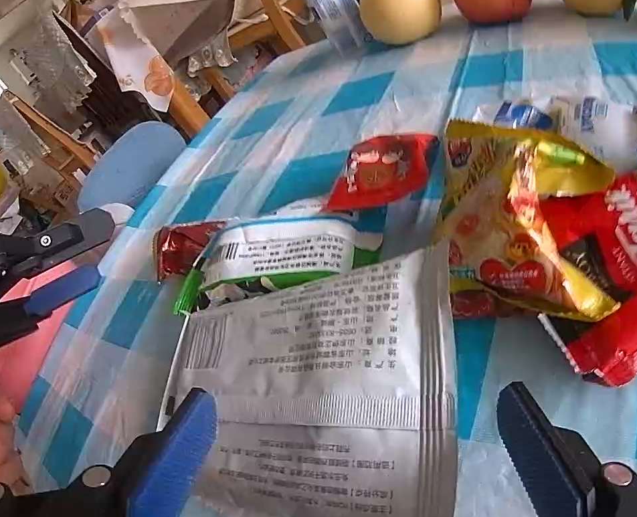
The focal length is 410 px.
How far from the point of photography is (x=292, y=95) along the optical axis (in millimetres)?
404

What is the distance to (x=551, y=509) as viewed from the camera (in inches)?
2.55

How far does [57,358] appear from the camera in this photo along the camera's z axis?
0.312 m

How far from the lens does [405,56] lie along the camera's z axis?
33.9 cm

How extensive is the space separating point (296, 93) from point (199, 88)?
1345 mm

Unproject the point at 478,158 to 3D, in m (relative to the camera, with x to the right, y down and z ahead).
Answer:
(0.063, -0.041, 0.151)

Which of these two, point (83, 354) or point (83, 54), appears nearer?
point (83, 354)

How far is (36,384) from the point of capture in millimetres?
309

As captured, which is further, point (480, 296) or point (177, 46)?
point (177, 46)

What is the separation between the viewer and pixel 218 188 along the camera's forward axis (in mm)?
337

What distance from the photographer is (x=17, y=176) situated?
8.637 feet

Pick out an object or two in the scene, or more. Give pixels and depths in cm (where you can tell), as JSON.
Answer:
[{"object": "yellow bag", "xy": [501, 219], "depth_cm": 11.6}, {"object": "blue-and-white wrapper", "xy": [575, 116], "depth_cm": 15.8}, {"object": "green-and-white wrapper", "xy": [281, 254], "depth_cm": 17.3}, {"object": "silver pouch", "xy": [322, 380]}, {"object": "small red packet", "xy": [387, 168], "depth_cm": 18.5}]

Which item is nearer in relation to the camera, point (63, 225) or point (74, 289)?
point (63, 225)

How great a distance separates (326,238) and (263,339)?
0.051m

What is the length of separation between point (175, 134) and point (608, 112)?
31.00 inches

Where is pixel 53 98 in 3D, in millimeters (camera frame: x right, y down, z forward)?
(-1189, -719, 1448)

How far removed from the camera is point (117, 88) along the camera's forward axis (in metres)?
1.287

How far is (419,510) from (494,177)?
0.107 metres
